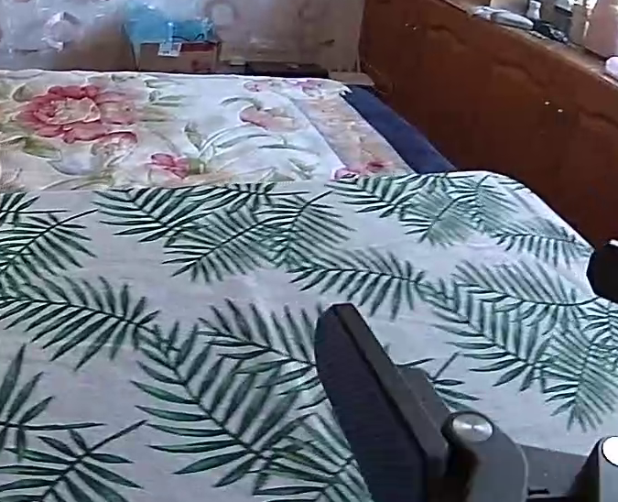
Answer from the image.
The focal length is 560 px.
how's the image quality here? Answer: it's a bit soft and grainy, with fine details smeared, but the main things are still easy to make out.
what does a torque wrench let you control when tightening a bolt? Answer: how much torque is applied
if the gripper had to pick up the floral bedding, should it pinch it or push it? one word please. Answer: pinch
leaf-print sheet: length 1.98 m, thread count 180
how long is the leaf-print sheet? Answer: the leaf-print sheet is 1.98 m long.
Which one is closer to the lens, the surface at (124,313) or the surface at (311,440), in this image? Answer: The surface at (311,440)
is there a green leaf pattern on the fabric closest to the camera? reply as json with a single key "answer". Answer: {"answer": "yes"}
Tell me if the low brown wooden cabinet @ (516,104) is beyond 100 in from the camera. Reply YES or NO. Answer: NO
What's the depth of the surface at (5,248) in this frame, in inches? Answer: Around 13.8 in
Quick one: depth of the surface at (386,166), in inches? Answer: Around 46.6 in
